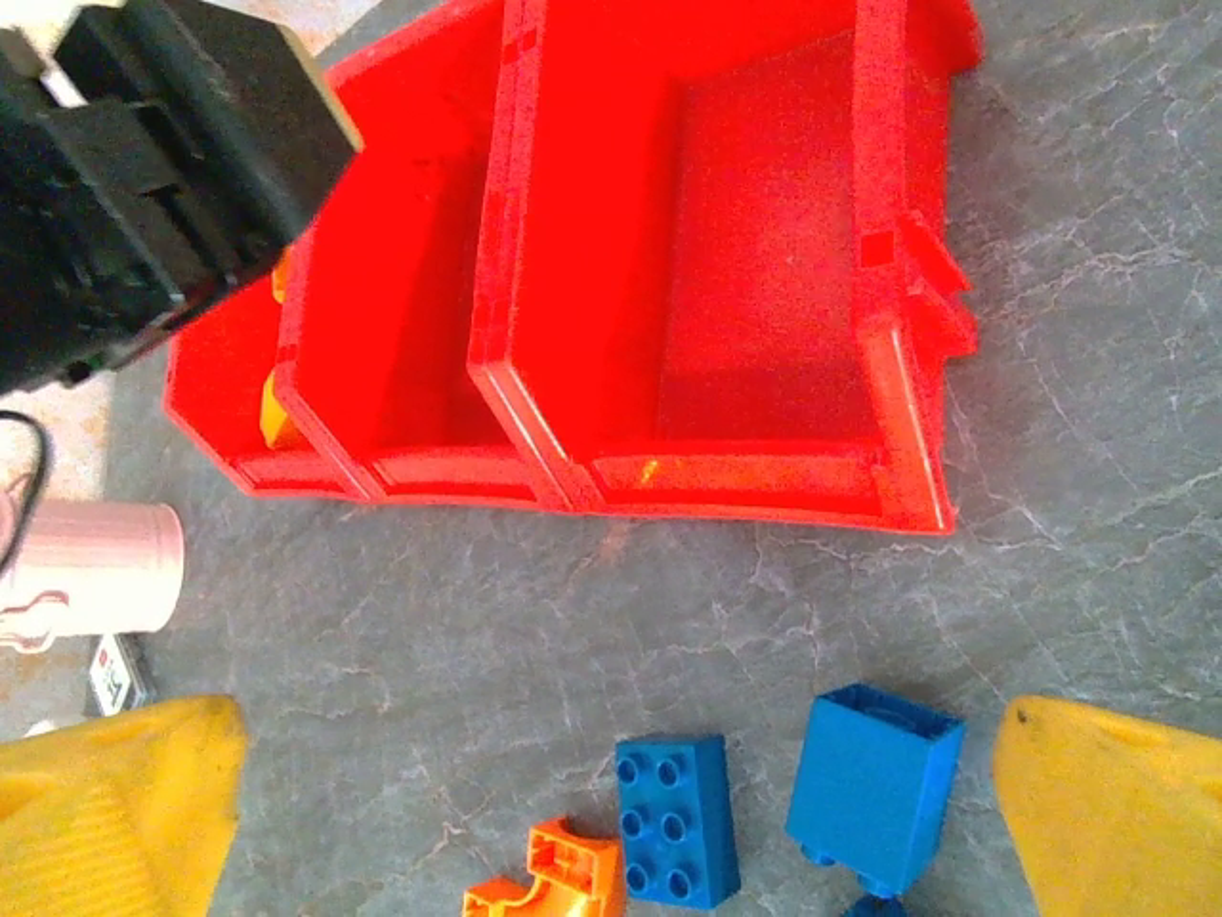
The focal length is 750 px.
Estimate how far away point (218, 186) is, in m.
0.177
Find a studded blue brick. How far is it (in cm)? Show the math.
Pixel: (676, 822)
Edges: (620, 829), (730, 817)
Span in the image = sqrt((730 - 620)**2 + (829 - 817)**2) = 111 px
Real span ~ 3.6 cm
Depth = focal length * real span / span in the image = 750 * 3.6 / 111 = 24.3 cm
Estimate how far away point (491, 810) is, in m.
0.307
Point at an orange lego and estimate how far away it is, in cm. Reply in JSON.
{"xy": [579, 870], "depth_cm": 25.9}
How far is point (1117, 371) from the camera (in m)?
0.193
